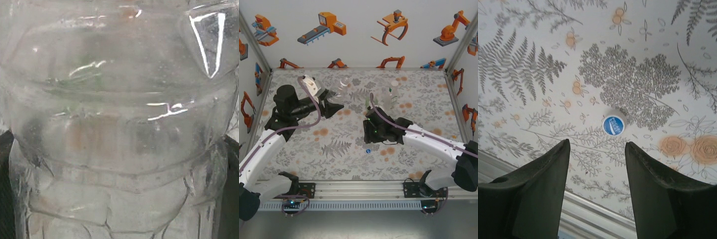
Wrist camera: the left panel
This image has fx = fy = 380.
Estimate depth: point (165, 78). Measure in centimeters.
roughly 9.1 cm
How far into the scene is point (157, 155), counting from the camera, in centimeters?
roughly 9.9 cm
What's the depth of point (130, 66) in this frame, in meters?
roughly 0.090 m
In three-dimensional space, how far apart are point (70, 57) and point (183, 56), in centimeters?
roughly 2.7 cm
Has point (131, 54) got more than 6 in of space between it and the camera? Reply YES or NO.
NO
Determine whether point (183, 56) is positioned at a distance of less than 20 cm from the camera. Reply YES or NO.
YES
